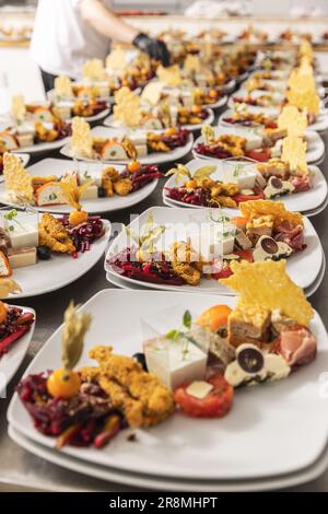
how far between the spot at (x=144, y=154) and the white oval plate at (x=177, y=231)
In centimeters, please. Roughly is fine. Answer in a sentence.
The direct distance between the spot at (x=144, y=154) and the white oval plate at (x=177, y=231) works out to 41 cm.
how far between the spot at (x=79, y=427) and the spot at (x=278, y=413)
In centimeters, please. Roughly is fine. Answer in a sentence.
The direct distance between the spot at (x=79, y=427) and the spot at (x=278, y=413) works out to 21 cm.
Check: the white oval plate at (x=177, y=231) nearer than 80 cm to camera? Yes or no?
No
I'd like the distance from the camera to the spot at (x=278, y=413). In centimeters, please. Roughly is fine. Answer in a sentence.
The range from the camera to the spot at (x=278, y=413) is 101 cm.
